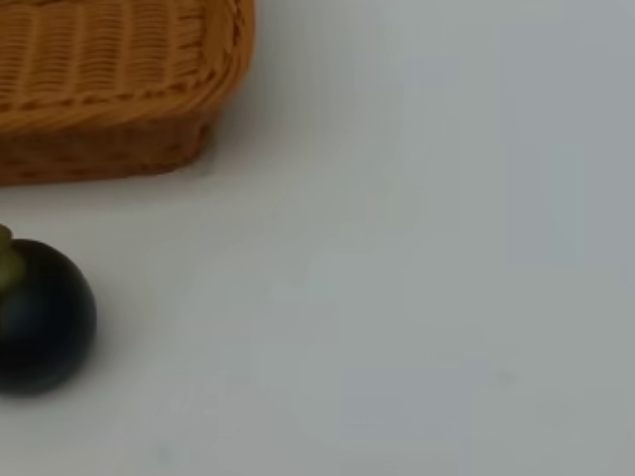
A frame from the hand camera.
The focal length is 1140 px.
In this picture, how far from the camera is pixel (114, 389)? Tell me briefly.
Answer: It's roughly 477mm from the lens.
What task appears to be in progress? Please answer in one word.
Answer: Unclear
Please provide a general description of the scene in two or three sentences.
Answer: A brown basket and a round, very dark object with a green top, resembling a mangosteen, rest on a plain whitish-grey surface. Both are at the left side of the view and are cut off by its edge. The remainder of the surface is largely empty.
Give the depth of the mangosteen at (14, 315) relative to the camera. Tell me briefly.
Answer: The depth is 444mm.
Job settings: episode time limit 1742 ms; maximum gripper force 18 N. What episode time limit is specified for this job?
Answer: 1742 ms
Report the depth value at pixel (55, 16). Tell me briefly.
Answer: Maybe 657mm.
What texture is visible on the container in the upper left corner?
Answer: It has a woven, wicker-like texture.
